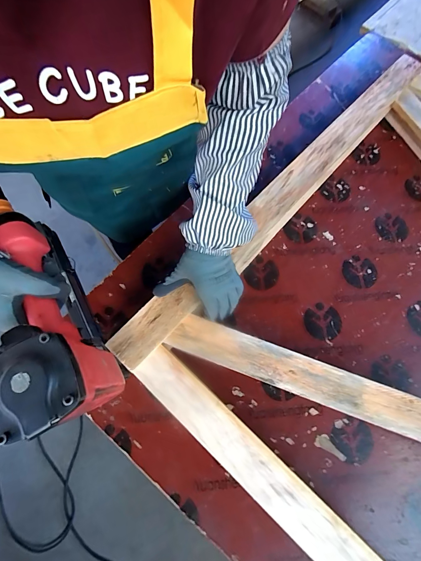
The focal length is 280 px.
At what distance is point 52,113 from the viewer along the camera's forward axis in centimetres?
20.5

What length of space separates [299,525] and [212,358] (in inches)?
9.86

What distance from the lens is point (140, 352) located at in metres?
0.433

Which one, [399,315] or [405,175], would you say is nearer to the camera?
[399,315]

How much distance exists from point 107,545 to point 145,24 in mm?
1358

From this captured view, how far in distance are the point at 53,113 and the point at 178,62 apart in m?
0.099

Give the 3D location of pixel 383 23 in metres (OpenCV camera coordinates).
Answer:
(0.533, -0.794, 0.862)

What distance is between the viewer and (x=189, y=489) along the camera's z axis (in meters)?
0.430

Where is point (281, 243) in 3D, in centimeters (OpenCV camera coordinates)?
(14.5, -7.5, 57.0)

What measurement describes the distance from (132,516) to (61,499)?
10.37 inches

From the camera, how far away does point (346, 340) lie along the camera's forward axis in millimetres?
504

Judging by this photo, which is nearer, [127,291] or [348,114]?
[127,291]

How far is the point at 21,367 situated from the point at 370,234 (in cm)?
63.4

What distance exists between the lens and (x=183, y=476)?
17.13 inches

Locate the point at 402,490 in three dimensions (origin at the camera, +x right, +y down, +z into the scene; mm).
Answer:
(298, 328, 431)

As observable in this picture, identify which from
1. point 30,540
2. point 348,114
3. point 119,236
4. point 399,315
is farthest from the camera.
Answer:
point 30,540

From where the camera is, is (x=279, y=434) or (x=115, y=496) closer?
(x=279, y=434)

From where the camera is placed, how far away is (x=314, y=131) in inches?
26.33

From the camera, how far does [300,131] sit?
26.48 inches

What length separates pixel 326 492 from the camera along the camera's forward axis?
426mm

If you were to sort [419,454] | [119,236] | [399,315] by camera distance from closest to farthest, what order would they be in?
1. [419,454]
2. [399,315]
3. [119,236]

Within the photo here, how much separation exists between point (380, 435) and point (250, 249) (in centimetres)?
37.7

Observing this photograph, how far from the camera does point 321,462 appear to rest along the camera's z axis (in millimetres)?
443
